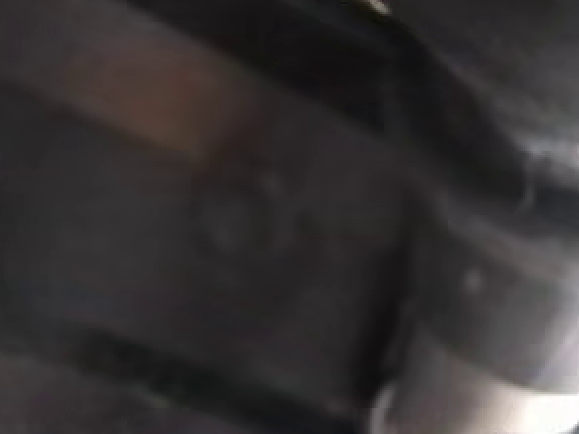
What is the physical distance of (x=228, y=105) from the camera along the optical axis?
0.354 feet

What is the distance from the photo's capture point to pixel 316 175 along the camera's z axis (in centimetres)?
10.7

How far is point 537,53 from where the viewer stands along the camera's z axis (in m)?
0.057

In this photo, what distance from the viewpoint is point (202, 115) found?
10.9 cm

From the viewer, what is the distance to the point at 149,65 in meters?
0.108

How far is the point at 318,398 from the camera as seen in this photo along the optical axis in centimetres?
11.5

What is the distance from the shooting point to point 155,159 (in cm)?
11.2

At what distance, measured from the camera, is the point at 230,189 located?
0.111 m

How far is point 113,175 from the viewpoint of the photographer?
0.371 ft
